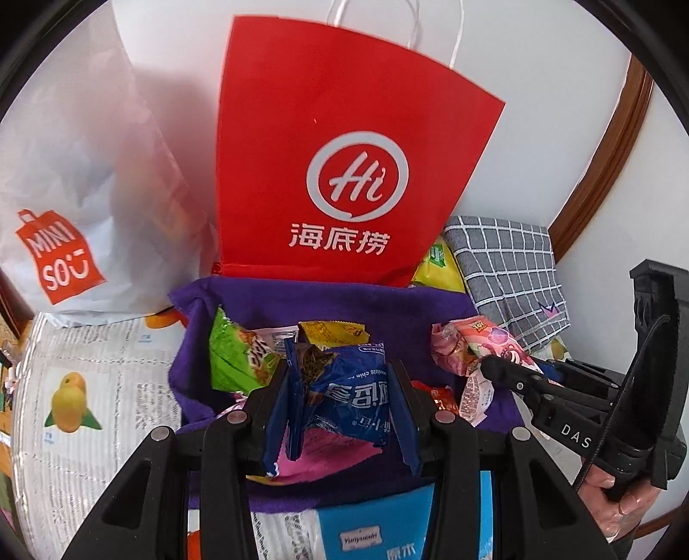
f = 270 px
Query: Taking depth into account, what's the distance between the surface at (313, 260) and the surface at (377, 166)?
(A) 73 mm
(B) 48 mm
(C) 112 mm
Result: (C) 112 mm
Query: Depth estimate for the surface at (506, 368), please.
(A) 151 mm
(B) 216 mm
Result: (A) 151 mm
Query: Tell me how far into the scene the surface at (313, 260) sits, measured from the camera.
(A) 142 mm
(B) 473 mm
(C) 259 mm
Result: (C) 259 mm
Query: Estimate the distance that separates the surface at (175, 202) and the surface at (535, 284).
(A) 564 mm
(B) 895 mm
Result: (A) 564 mm
